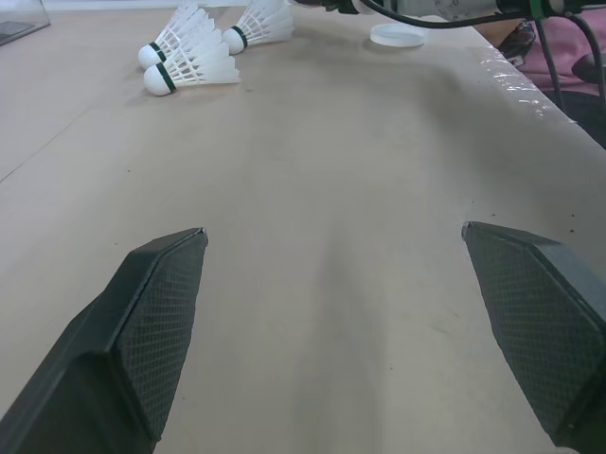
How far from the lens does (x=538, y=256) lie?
7.0cm

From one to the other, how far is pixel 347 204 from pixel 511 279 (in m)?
0.138

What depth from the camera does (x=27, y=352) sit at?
5.72 inches

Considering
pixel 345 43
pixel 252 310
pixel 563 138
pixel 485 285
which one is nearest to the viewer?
pixel 485 285

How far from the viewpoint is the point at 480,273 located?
93 mm

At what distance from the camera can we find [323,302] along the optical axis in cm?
16.4

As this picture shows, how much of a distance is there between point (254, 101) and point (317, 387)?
252 mm

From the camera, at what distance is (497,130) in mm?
276

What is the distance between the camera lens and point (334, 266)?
0.180 meters

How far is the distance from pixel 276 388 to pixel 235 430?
0.020 metres

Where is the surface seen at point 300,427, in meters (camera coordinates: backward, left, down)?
(-0.124, 0.001, 0.067)

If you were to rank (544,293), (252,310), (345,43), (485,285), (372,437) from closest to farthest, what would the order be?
(544,293) → (485,285) → (372,437) → (252,310) → (345,43)

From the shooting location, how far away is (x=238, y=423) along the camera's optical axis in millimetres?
123

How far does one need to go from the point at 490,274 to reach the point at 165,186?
0.638 ft

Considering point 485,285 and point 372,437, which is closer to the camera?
point 485,285

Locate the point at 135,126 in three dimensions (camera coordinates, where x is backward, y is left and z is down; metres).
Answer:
(-0.289, 0.131, -0.079)

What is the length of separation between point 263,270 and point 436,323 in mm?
80

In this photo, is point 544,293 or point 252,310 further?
point 252,310

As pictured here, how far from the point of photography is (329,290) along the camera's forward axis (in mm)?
169

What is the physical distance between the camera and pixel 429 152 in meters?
0.253

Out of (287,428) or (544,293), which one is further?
(287,428)

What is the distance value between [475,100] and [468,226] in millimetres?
263

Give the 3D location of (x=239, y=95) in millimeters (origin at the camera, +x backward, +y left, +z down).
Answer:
(-329, 57, -117)
